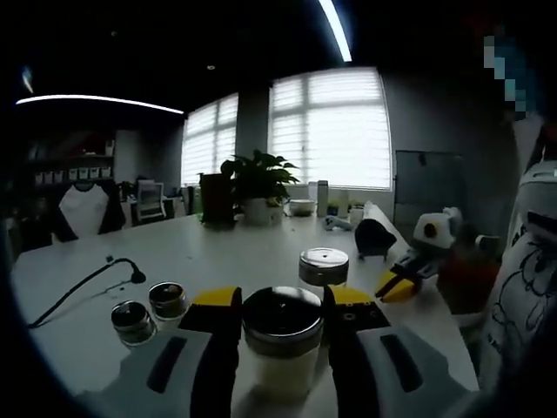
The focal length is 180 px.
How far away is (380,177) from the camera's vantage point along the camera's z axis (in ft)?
6.785

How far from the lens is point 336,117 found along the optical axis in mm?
2211

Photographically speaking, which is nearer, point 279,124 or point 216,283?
point 216,283

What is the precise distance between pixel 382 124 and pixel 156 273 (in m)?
2.572

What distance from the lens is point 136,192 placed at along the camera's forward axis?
218.2 cm

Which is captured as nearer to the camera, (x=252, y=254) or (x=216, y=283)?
(x=216, y=283)

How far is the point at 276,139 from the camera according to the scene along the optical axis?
266.4 cm

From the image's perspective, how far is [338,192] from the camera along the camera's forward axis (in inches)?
42.33

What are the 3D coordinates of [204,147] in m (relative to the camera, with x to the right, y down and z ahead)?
(-1.649, -1.217, 3.406)

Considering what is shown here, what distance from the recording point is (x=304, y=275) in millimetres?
180

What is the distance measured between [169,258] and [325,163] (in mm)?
2260

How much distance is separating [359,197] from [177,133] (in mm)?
4242

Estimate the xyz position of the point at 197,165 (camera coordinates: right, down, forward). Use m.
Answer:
(-1.849, -0.881, 3.535)

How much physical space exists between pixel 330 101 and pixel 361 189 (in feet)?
4.287

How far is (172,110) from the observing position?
3010 millimetres

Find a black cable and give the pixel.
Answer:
(75,288)

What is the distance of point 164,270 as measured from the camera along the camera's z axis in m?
0.358

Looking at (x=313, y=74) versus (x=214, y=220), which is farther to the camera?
(x=313, y=74)
